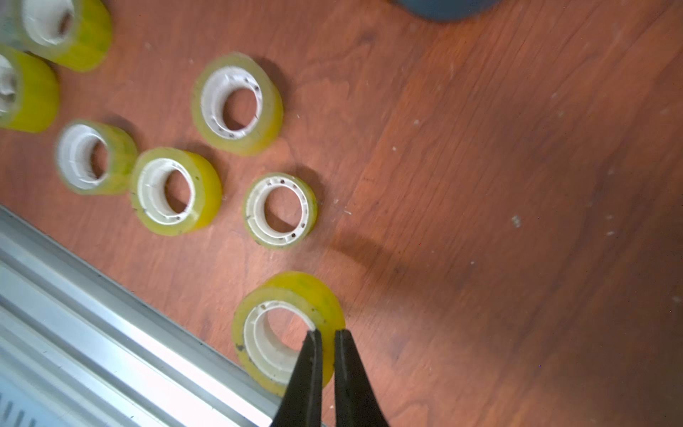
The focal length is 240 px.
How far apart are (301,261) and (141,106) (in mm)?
138

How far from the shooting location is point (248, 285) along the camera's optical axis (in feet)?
0.496

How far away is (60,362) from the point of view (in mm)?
168

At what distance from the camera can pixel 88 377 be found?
166 mm

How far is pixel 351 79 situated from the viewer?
0.451 ft

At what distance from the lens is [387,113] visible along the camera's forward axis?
5.37 inches

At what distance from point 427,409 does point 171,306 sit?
0.172 m

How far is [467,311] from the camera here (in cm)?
13.7

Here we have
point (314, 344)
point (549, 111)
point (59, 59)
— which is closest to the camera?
point (314, 344)

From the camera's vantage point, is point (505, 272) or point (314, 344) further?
point (505, 272)

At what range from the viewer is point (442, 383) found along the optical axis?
14.1 cm

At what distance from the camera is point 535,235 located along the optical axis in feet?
0.430

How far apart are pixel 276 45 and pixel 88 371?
0.240 m

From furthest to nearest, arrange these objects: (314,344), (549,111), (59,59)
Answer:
1. (59,59)
2. (549,111)
3. (314,344)

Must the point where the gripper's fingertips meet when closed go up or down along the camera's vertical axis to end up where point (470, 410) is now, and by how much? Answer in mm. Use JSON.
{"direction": "down", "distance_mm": 59}

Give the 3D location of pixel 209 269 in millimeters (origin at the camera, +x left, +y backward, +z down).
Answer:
(80, -154, 35)

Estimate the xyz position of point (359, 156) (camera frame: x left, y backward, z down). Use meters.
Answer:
(-0.015, -0.139, -0.030)

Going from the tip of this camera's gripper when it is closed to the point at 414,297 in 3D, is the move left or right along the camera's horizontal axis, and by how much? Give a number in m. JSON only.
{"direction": "right", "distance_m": 0.047}

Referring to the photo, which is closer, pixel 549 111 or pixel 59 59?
pixel 549 111

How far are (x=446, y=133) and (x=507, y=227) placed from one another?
5.9 cm

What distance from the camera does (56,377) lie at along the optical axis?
0.169 metres

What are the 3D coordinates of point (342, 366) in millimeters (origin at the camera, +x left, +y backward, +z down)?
(-3, -78, 47)

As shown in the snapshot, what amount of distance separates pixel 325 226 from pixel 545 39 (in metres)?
0.150

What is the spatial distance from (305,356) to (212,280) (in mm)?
103

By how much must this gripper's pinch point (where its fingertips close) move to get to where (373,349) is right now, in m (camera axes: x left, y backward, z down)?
(-0.024, -0.049, 0.027)

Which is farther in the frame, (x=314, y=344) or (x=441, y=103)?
(x=441, y=103)

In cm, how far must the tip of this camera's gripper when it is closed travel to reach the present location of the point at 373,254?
5.8
